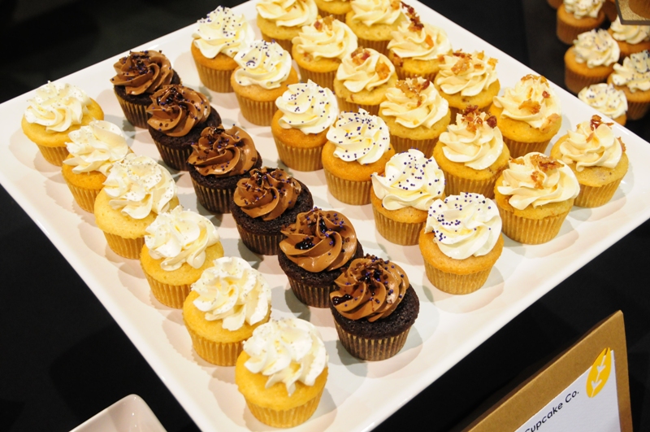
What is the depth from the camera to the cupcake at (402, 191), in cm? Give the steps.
Edges: (410, 148), (409, 245)
True size across the line of sight ≈ 6.1 cm
Apparent size = √((410 - 409)² + (245 - 148)²) = 97 px
Focal length ≈ 830 px
Depth = focal length × true size / apparent size = 830 × 6.1 / 97 = 52.2 cm
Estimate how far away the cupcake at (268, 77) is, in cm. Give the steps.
Edges: (263, 40), (263, 126)
True size across the line of sight ≈ 6.0 cm
Apparent size = 126 - 40 = 86 px
Depth = focal length × true size / apparent size = 830 × 6.0 / 86 = 57.9 cm
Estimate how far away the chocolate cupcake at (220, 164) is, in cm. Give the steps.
Edges: (246, 131), (198, 200)
True size across the line of sight ≈ 5.6 cm
Apparent size = √((246 - 198)² + (200 - 131)²) = 84 px
Depth = focal length × true size / apparent size = 830 × 5.6 / 84 = 55.3 cm
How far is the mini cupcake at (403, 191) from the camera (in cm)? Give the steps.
Edges: (410, 148), (410, 245)
True size across the line of sight ≈ 6.0 cm
Apparent size = 245 - 148 = 97 px
Depth = focal length × true size / apparent size = 830 × 6.0 / 97 = 51.3 cm
